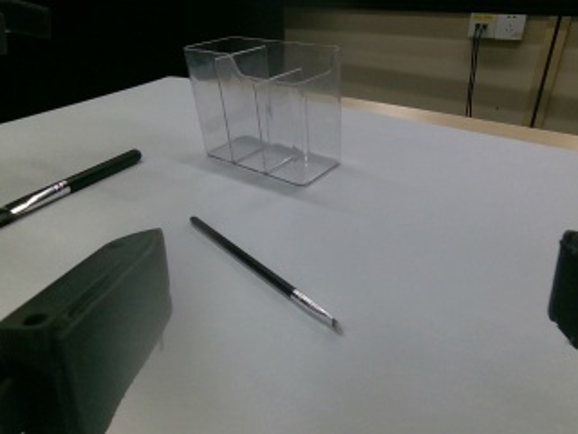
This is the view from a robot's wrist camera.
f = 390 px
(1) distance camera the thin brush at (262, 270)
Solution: About 23.6 cm
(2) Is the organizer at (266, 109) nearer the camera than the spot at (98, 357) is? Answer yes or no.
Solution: No
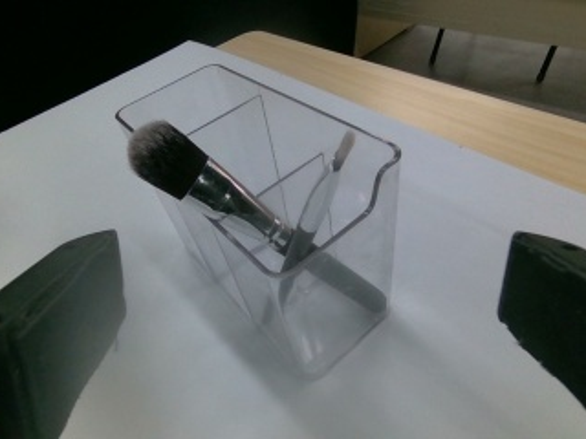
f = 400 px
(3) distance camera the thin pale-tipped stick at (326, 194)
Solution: About 16.6 cm
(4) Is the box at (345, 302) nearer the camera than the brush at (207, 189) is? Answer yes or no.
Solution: No
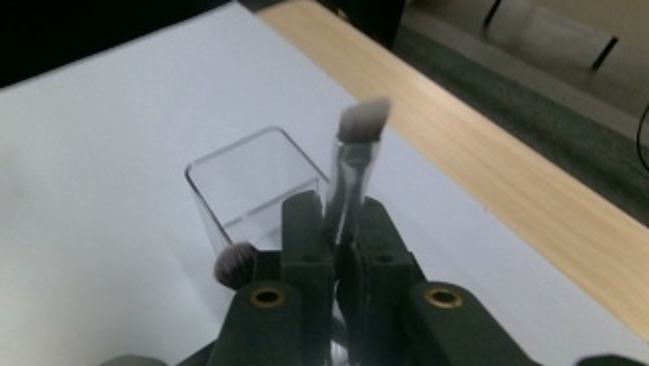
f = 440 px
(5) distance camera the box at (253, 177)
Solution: About 26.5 cm
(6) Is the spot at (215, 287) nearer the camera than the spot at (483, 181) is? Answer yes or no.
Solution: Yes
